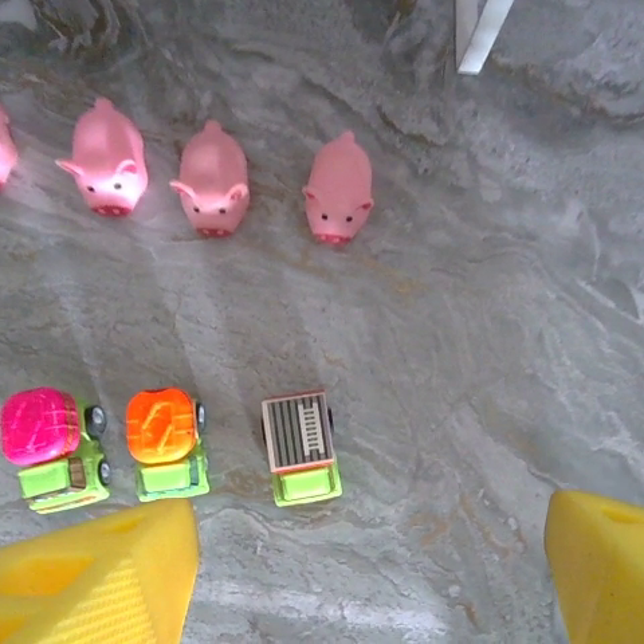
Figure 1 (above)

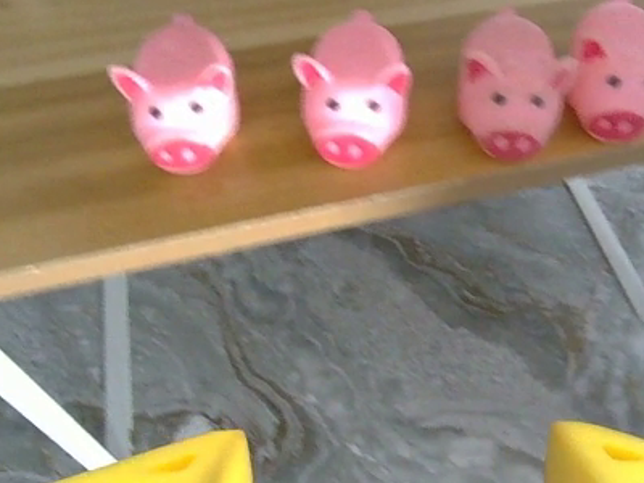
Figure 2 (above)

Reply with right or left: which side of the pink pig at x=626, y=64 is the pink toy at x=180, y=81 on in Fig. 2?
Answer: left
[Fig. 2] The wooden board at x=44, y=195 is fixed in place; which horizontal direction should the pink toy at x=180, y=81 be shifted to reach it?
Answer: left
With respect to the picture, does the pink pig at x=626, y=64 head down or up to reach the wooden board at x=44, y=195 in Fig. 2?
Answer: down
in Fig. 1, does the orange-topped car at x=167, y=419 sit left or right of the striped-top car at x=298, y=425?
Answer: left
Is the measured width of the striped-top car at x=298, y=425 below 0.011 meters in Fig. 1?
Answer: no
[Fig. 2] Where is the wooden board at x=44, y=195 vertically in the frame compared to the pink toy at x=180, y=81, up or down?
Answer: down
